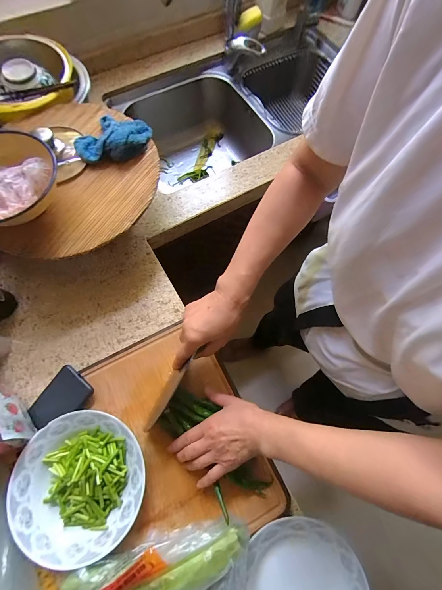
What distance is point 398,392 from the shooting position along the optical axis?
0.34 m

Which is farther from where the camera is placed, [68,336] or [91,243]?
[68,336]

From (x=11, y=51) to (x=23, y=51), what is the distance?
2.4 cm

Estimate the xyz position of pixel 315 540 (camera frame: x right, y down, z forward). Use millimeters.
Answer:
(146, 381, 404)

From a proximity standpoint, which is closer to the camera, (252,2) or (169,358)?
(169,358)

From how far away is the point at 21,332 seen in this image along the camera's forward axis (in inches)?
20.32

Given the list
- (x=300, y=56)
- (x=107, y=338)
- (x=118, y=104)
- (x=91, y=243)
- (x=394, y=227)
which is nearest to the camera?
(x=394, y=227)

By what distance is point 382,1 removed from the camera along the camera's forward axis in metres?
0.20

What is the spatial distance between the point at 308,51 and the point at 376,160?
936 millimetres

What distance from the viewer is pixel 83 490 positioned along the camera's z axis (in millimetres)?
389

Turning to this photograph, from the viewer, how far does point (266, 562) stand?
39.4 cm

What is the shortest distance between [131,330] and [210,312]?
21.7 centimetres

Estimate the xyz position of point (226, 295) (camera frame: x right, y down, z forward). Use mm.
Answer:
(8, 1, 381)

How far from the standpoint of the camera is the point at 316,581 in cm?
39.0

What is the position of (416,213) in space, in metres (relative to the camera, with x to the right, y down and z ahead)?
(0.150, -0.063, 0.200)

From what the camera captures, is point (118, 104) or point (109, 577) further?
point (118, 104)

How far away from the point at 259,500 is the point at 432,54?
0.56m

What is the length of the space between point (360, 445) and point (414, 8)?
14.50 inches

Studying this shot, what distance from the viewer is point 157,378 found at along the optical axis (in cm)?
48.1

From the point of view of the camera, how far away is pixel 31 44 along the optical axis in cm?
58.1

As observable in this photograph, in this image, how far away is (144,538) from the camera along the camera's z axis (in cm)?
39.3

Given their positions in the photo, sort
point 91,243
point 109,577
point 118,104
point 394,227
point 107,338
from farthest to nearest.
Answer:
point 118,104, point 107,338, point 91,243, point 109,577, point 394,227

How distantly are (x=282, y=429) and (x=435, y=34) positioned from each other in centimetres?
39.1
